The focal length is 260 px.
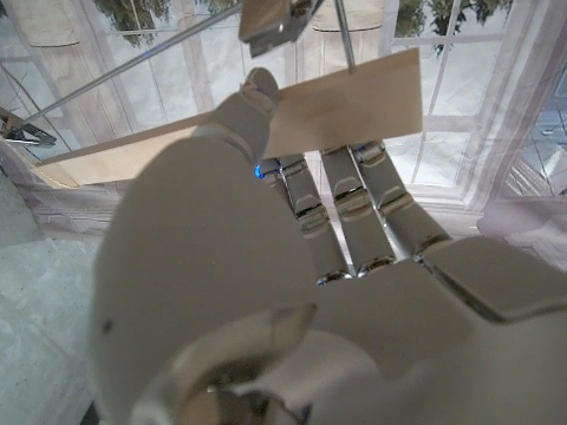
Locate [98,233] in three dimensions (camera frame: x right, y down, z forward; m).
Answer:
(-0.603, 0.063, 0.860)

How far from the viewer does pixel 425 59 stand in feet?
1.50

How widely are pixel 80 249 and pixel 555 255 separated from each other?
5.134 ft

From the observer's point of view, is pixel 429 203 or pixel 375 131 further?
pixel 429 203

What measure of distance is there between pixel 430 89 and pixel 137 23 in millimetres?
550

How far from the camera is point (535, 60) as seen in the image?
43.6 centimetres

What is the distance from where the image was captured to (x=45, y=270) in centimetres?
94.9

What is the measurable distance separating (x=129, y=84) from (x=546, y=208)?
0.93 meters

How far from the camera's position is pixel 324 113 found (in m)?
0.12

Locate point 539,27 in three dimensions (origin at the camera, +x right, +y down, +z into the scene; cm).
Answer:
(39.9, -26.5, 41.5)

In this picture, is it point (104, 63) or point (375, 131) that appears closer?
point (375, 131)

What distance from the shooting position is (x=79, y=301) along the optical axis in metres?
1.10

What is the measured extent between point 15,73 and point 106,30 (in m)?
0.27

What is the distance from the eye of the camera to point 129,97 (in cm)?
58.2

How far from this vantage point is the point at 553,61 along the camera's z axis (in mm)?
434

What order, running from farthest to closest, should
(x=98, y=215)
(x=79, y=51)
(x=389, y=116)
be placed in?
(x=98, y=215) > (x=79, y=51) > (x=389, y=116)

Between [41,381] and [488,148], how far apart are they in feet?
5.09

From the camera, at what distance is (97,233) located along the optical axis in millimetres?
862

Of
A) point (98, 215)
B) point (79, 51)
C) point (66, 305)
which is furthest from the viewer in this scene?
point (66, 305)

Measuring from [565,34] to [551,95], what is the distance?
84mm

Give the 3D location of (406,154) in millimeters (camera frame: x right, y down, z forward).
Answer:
(259, -112, 552)

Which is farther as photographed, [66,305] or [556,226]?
[66,305]

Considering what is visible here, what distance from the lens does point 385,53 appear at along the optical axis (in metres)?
0.46
